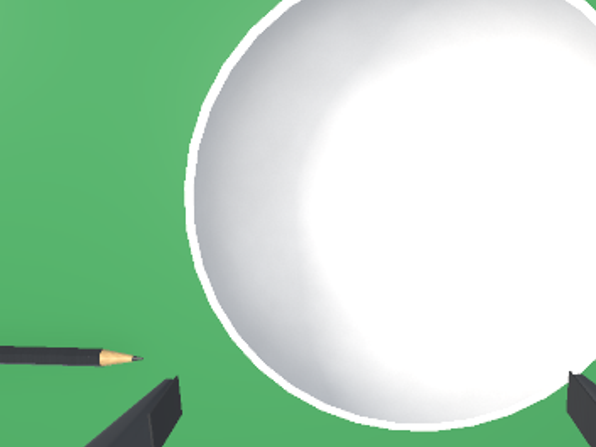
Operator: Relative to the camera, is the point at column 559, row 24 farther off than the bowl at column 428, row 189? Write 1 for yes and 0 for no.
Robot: 0
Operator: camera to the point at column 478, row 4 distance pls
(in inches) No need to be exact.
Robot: 8 inches
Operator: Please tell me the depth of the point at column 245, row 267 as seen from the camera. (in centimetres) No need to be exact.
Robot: 24 centimetres
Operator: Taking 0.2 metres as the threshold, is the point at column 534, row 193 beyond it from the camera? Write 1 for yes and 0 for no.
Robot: 1
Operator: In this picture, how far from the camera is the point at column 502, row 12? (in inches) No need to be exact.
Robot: 8 inches
